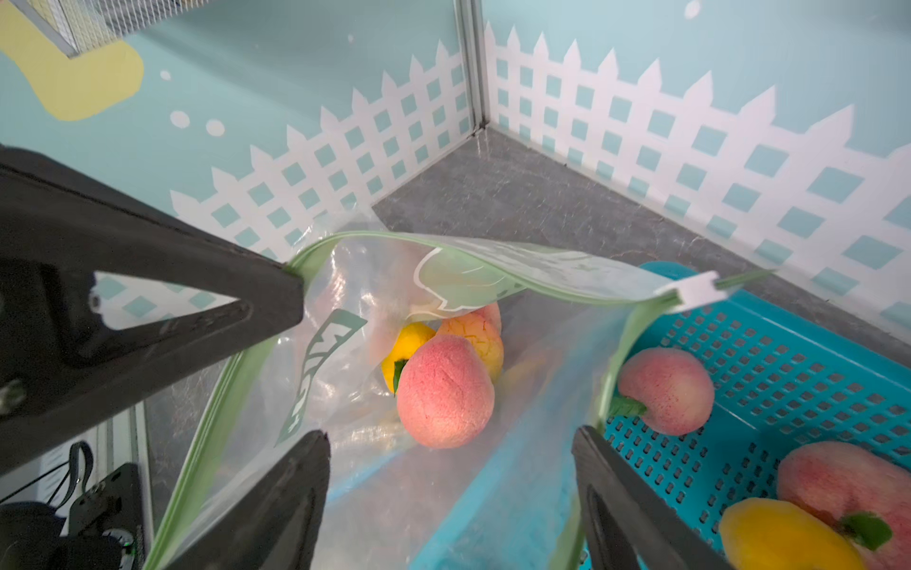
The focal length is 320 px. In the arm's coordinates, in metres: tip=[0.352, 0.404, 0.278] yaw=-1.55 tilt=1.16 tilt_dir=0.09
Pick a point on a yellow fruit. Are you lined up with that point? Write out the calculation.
Yellow fruit: at (773, 537)
Where the gripper would land if lowered vertically: (498, 526)
Gap right in the image ≈ 0.188 m
Gap up in the image ≈ -0.010 m
Image right, in the arm's axes = (cos(yaw), sin(yaw)) = (cos(-1.55), sin(-1.55)) = (0.021, -1.000)
Image up, in the arm's axes = (-sin(yaw), cos(yaw)) = (1.000, 0.021)
Move = gap right × image right + gap up × image up = 0.188 × (0.021, -1.000) + (-0.010) × (1.000, 0.021) = (-0.006, -0.188) m
Goal = tip + move = (0.352, 0.404) + (-0.006, -0.188) = (0.346, 0.216) m
Length of the move = √((-0.006)² + (-0.188)²) = 0.188 m
Lined up (within 0.02 m)? 0.188 ≥ 0.02, so no
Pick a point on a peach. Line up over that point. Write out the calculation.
Peach: at (665, 378)
Where the gripper would land if lowered vertically: (498, 526)
Gap right in the image ≈ 0.155 m
Gap up in the image ≈ 0.090 m
Image right, in the arm's axes = (cos(yaw), sin(yaw)) = (cos(-1.55), sin(-1.55)) = (0.021, -1.000)
Image up, in the arm's axes = (-sin(yaw), cos(yaw)) = (1.000, 0.021)
Move = gap right × image right + gap up × image up = 0.155 × (0.021, -1.000) + 0.090 × (1.000, 0.021) = (0.093, -0.153) m
Goal = tip + move = (0.352, 0.404) + (0.093, -0.153) = (0.445, 0.251) m
Length of the move = √(0.093² + (-0.153)²) = 0.179 m
Lined up to begin with (within 0.02 m)? 0.179 ≥ 0.02, so no
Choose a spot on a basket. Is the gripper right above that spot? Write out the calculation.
Basket: at (804, 386)
Where the gripper would land if lowered vertically: (498, 526)
Gap right in the image ≈ 0.254 m
Gap up in the image ≈ 0.078 m
Image right, in the arm's axes = (cos(yaw), sin(yaw)) = (cos(-1.55), sin(-1.55)) = (0.021, -1.000)
Image up, in the arm's axes = (-sin(yaw), cos(yaw)) = (1.000, 0.021)
Move = gap right × image right + gap up × image up = 0.254 × (0.021, -1.000) + 0.078 × (1.000, 0.021) = (0.083, -0.252) m
Goal = tip + move = (0.352, 0.404) + (0.083, -0.252) = (0.435, 0.152) m
Length of the move = √(0.083² + (-0.252)²) = 0.265 m
Lined up (within 0.02 m)? 0.265 ≥ 0.02, so no
